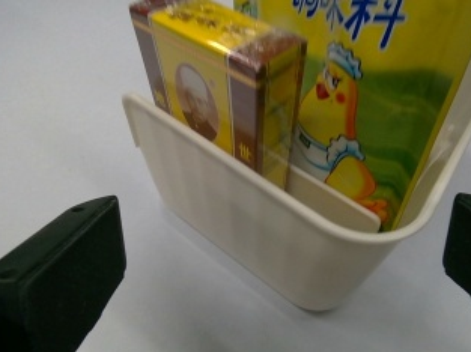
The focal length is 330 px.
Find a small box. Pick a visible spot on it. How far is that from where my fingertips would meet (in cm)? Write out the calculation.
Where the fingertips would meet: at (279, 199), depth ≈ 11.2 cm
Small box: at (224, 62), depth ≈ 9.6 cm
Forward = object depth − fingertip depth = 9.6 − 11.2 = -1.6 cm
Right of the fingertips ≈ -1.7 cm
Down from the fingertips ≈ -4.1 cm
Total distance = √(forward² + right² + down²) = √((-1.6)² + (-1.7)² + (-4.1)²) = 4.7 cm
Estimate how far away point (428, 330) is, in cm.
16.9
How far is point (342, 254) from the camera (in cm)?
10.3
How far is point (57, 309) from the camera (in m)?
0.061
